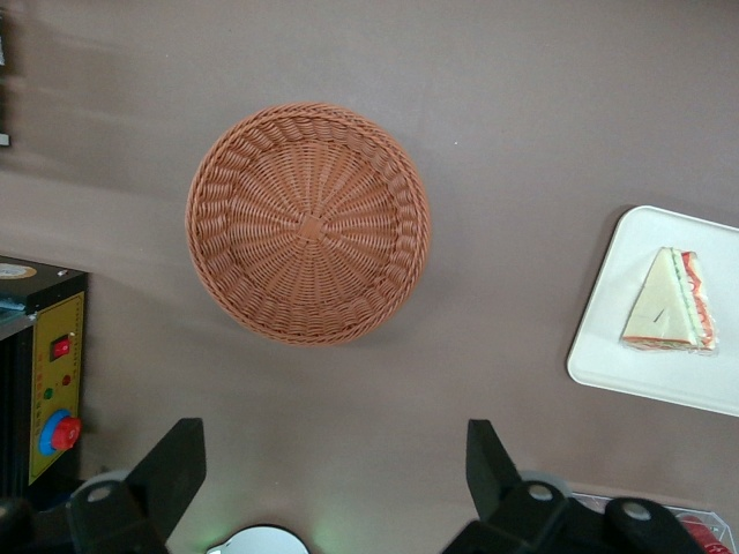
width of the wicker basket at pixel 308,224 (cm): 28.5
